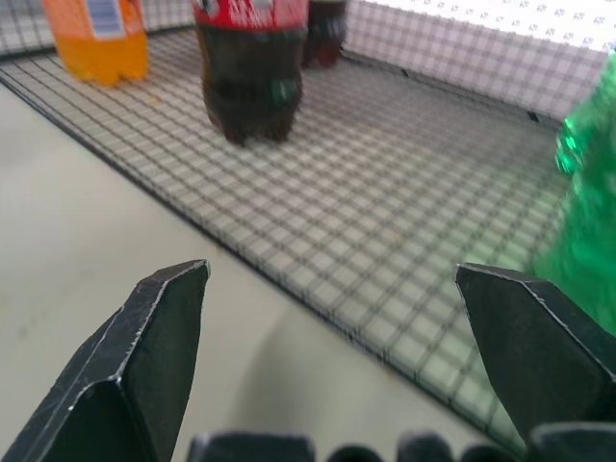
Input: Which is more close to camera, the spot at pixel (128, 319) or the spot at pixel (448, 128)? Tell me briefly.
Output: Closer: the spot at pixel (128, 319)
Input: Which sits further from the lens, the spot at pixel (431, 50) or the spot at pixel (247, 268)? Answer in a sentence.
Output: The spot at pixel (431, 50) lies farther out.
Input: I need to know which of the spot at pixel (378, 365) and the spot at pixel (547, 349) is farther from the camera. Answer in a sentence.
Output: My answer is the spot at pixel (378, 365).
Input: If I'm looking through this camera, how far away is the spot at pixel (455, 66)? No need to be exact. Tell me briefly.
Output: Depth: 15 inches.
